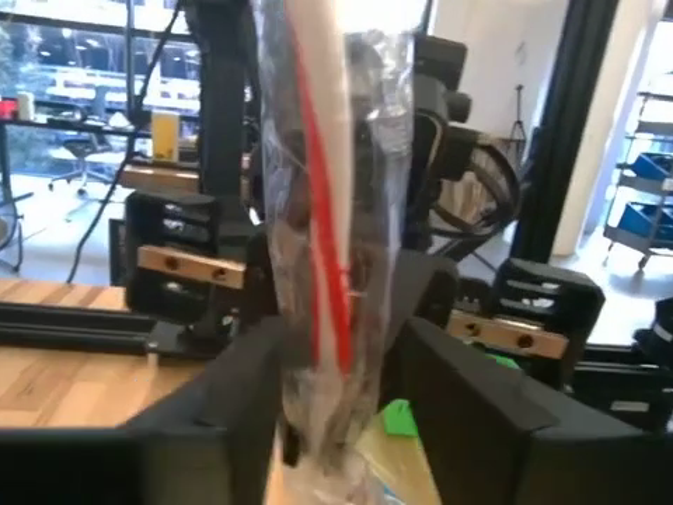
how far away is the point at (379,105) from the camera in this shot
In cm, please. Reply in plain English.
The camera is 7.8cm from the point at (379,105).

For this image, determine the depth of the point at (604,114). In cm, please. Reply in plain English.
Around 390.9cm.

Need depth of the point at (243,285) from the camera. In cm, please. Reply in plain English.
About 16.5cm.

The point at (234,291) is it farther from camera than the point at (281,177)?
Yes.

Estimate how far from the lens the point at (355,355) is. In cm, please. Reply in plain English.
Around 9.1cm.

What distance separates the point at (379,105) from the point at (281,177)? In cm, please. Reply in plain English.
I'd say 2.2cm.

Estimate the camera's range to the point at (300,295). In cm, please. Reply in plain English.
I'd say 9.0cm.

